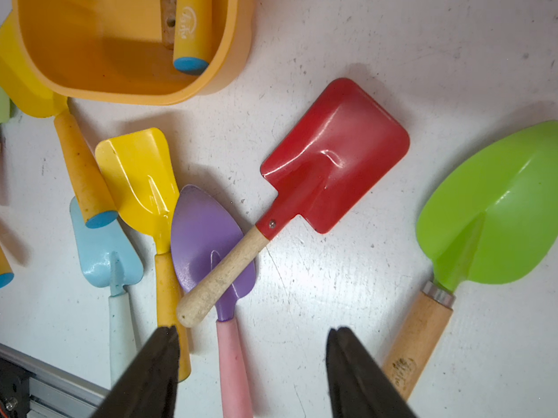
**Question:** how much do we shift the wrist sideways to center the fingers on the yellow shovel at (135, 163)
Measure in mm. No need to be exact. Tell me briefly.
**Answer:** About 108 mm to the left, I think.

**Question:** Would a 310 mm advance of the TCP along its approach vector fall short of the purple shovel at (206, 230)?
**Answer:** no

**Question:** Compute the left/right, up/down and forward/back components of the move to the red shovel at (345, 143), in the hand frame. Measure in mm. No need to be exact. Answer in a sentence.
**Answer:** The move is 58 mm to the right, 14 mm up and 133 mm forward.

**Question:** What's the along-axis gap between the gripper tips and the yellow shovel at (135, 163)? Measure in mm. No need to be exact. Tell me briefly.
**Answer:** Roughly 171 mm.

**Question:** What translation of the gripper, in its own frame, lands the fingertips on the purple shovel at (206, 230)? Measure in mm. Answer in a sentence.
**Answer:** The TCP reaches the purple shovel at (206, 230) after a tool-frame translation of 45 mm to the left, 59 mm down and 138 mm forward.

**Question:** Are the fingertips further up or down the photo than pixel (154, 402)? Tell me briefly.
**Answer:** In the photo, the fingertips appear further up.

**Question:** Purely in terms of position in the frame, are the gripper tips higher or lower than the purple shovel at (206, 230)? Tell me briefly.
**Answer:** In the frame, the gripper tips appear lower than the purple shovel at (206, 230).

